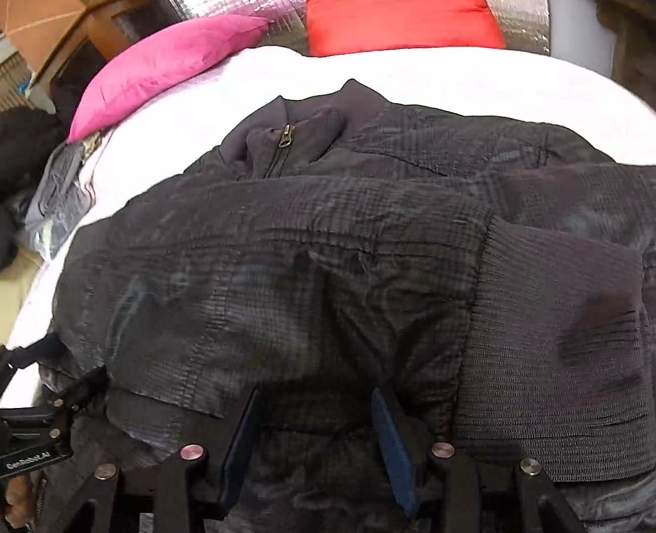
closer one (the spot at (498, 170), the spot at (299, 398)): the spot at (299, 398)
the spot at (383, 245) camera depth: 11cm
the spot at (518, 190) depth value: 13cm
